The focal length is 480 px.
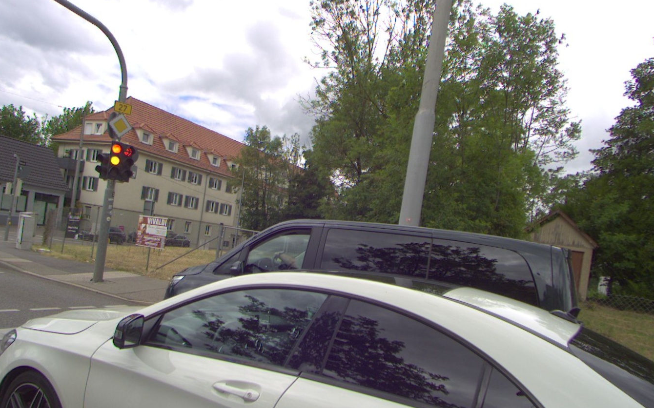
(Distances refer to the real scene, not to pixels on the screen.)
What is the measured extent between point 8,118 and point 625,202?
5218 centimetres

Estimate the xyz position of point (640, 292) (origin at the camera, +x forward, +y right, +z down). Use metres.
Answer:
(20.53, 12.81, 3.55)

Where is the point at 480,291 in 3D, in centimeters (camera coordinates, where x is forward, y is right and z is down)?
(236, 73, 41)

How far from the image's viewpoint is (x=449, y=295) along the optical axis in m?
2.08

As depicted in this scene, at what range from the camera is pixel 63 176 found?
50.7 meters

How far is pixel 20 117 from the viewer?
47931 millimetres

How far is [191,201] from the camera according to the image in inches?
2272

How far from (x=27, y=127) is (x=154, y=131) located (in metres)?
12.8

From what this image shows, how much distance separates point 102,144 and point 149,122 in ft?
26.0

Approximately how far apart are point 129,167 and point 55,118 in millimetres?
54454

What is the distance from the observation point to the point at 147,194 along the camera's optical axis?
51.3 metres

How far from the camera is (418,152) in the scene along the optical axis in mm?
9769

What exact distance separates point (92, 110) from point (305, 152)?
3049cm

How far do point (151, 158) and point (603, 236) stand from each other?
4350 cm

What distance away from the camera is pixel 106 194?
47.4 m

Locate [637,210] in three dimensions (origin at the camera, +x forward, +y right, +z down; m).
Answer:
(21.28, 12.98, 0.34)

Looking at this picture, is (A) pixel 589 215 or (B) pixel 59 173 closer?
(A) pixel 589 215

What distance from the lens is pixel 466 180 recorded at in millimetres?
13038

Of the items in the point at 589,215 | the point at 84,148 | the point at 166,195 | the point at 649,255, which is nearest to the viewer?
the point at 649,255

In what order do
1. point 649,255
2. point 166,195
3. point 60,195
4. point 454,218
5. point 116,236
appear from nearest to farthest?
point 454,218 < point 116,236 < point 649,255 < point 60,195 < point 166,195

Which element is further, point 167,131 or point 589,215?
point 167,131

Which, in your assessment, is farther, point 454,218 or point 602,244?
point 602,244

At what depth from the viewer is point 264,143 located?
145 ft
